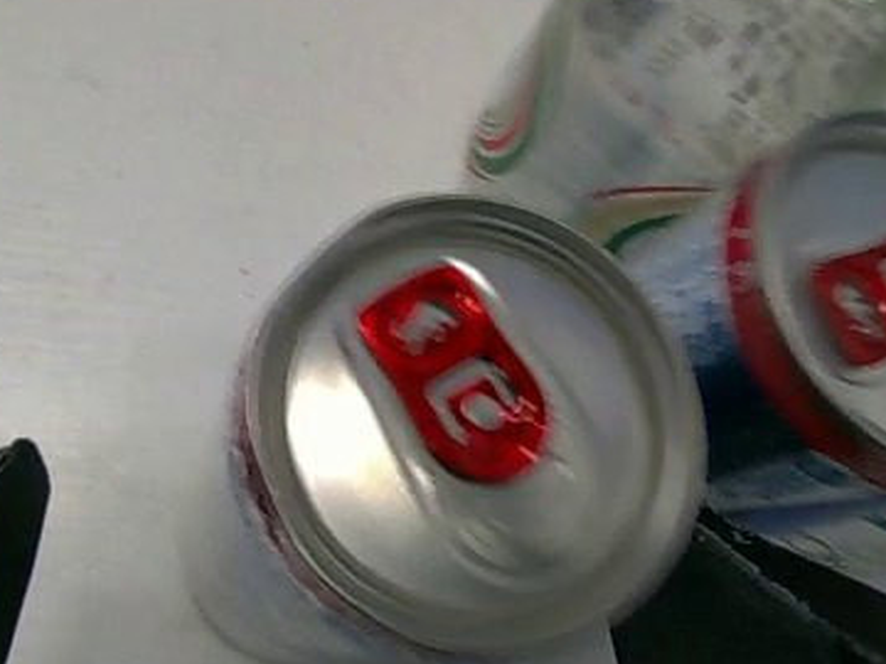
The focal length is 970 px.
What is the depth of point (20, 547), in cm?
14.2
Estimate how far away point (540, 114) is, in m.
0.199
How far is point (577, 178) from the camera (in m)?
0.199
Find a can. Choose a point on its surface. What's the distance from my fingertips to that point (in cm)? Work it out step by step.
Where the fingertips would meet: at (314, 477), depth ≈ 14.9 cm
Can: at (463, 468), depth ≈ 10.3 cm
Forward = object depth − fingertip depth = 10.3 − 14.9 = -4.6 cm
Right of the fingertips ≈ 1.8 cm
Down from the fingertips ≈ -0.6 cm
Distance = √(forward² + right² + down²) = √((-4.6)² + 1.8² + (-0.6)²) = 5.0 cm
